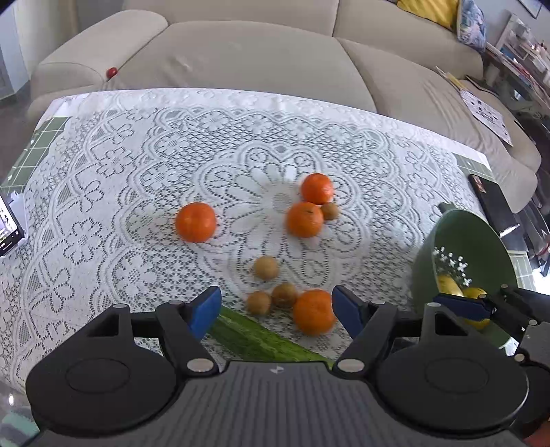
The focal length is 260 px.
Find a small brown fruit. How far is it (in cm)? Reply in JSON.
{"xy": [285, 294], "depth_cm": 25.8}
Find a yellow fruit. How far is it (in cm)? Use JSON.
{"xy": [258, 303], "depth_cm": 24.8}
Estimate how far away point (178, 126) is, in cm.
39.2
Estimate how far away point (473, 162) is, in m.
0.540
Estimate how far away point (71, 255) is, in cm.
24.9
